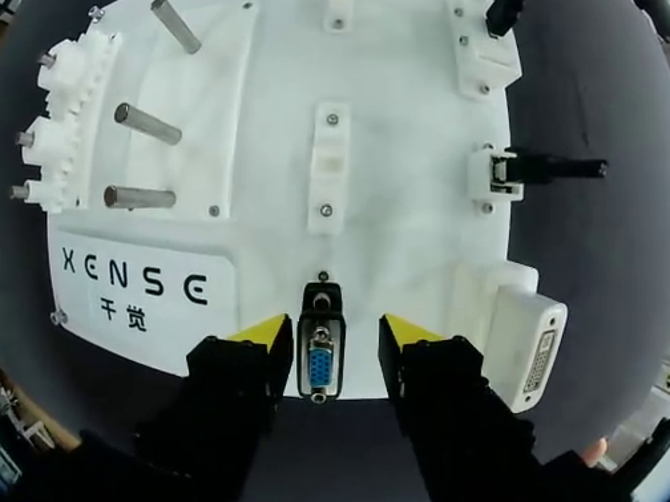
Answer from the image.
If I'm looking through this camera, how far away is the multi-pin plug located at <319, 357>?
~0.08 m
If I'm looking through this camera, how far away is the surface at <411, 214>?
~0.12 m
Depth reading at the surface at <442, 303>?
~0.13 m
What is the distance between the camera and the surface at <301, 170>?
~0.12 m
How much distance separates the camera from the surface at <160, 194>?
~0.10 m
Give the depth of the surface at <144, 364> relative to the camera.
~0.14 m
